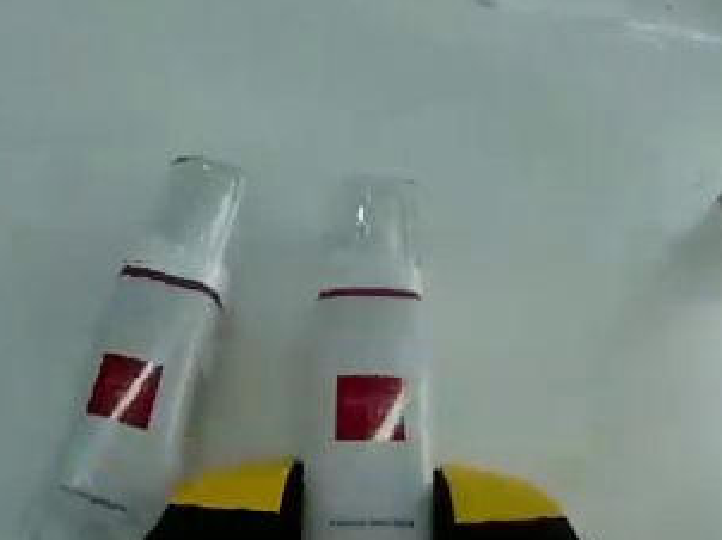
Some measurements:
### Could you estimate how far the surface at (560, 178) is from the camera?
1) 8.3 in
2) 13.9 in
1

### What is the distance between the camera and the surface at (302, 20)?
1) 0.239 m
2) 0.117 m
1

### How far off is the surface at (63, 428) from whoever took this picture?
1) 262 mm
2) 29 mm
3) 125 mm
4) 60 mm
3

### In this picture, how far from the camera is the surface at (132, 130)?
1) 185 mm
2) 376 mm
1

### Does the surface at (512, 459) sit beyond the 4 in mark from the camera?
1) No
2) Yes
2

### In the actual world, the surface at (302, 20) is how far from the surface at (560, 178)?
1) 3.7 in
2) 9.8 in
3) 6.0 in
3

